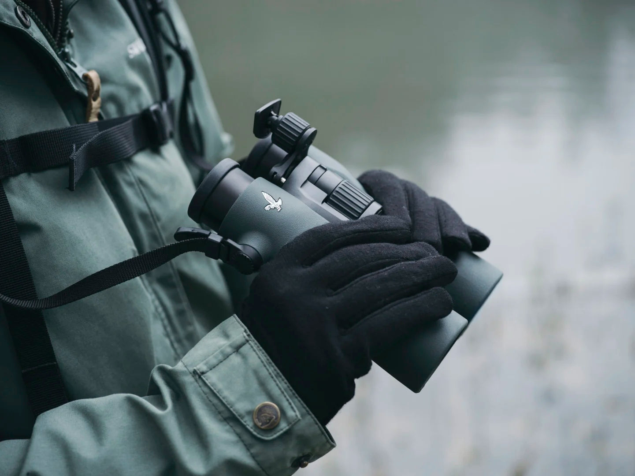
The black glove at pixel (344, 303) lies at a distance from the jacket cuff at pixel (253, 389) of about 6 centimetres.
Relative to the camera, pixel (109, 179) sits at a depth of 53 centimetres.
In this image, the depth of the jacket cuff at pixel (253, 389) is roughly 46 centimetres.
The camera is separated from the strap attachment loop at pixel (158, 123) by 56 centimetres.
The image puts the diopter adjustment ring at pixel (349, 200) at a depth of 52 centimetres.
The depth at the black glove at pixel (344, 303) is 46 centimetres.
